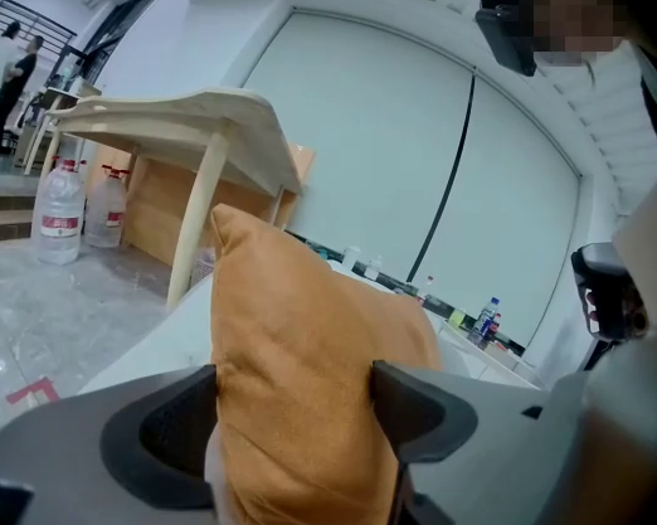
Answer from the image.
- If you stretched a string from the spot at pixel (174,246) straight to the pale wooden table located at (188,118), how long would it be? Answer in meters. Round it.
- around 0.99 m
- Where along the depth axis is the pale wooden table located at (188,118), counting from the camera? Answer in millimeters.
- around 314 mm
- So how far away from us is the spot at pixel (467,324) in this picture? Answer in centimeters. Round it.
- around 136 cm
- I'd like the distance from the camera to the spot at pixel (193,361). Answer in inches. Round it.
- around 5 in
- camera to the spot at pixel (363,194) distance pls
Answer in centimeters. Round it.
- around 125 cm
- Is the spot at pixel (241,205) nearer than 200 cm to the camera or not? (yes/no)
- yes
